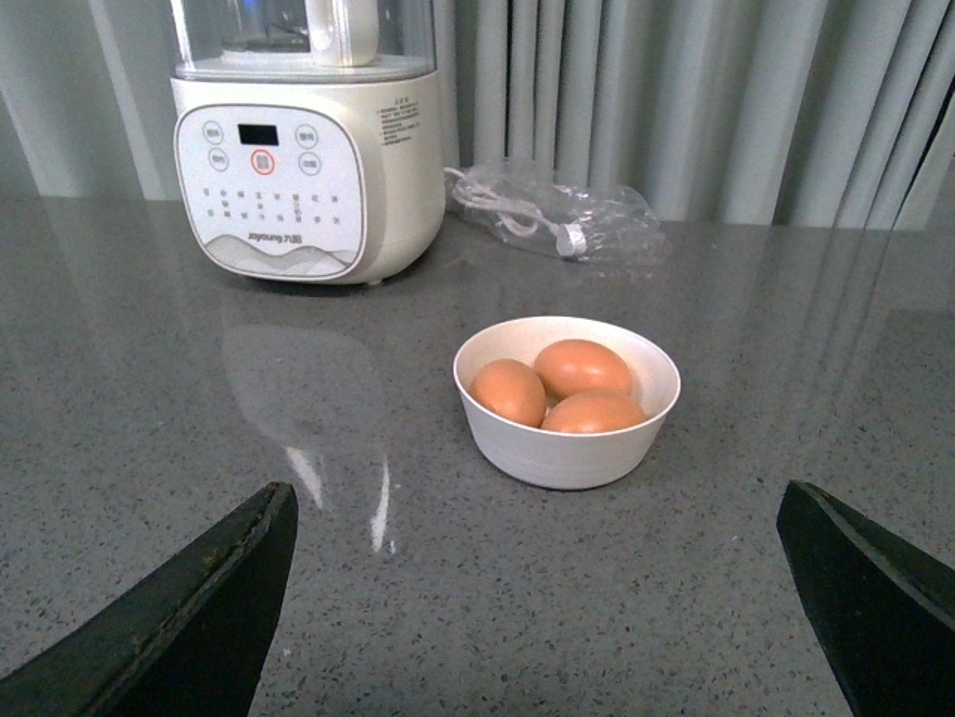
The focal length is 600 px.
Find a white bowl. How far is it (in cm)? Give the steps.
Location: (564, 462)
Edges: (463, 403), (673, 403)
Apparent size = 673 - 463 = 210 px
Real size ≈ 10.6 cm
Depth = focal length · real size / apparent size = 600 · 10.6 / 210 = 30.3 cm
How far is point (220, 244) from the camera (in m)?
0.474
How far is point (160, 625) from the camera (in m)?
0.066
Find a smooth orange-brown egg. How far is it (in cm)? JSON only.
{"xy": [572, 366], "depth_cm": 33.3}
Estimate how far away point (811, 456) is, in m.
0.327
